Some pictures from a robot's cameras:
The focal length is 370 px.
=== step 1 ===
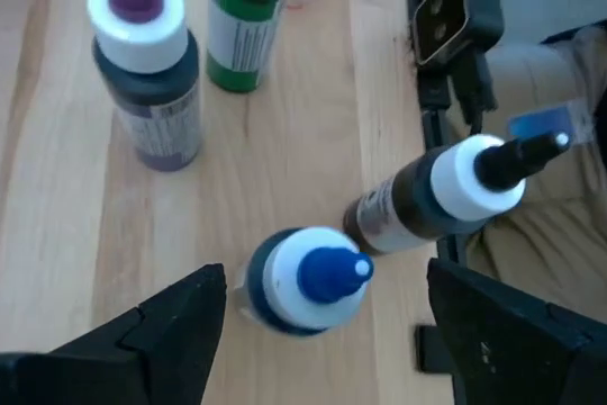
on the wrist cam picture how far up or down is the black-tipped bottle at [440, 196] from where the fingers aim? up 1.5 cm
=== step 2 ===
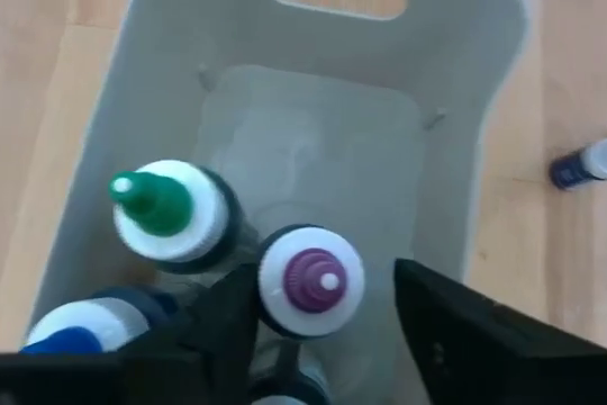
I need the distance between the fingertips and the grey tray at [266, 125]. about 11.4 cm
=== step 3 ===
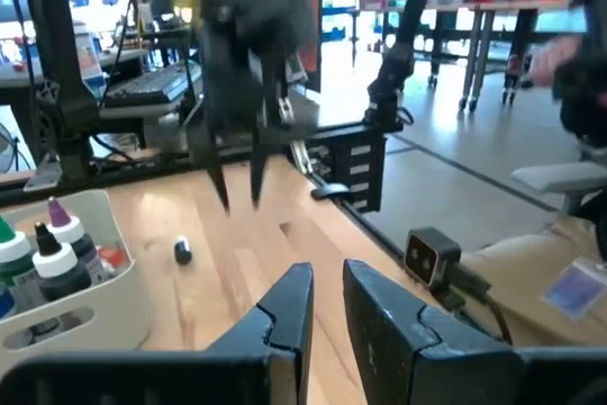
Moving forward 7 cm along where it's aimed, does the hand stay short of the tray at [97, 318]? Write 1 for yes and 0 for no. 1
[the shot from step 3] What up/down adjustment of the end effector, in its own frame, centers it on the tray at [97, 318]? down 12.2 cm
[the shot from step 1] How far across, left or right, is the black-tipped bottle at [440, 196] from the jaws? right 4.2 cm
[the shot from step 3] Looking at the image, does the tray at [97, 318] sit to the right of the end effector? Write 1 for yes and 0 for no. 0
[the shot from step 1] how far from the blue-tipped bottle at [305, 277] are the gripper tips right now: about 1.8 cm
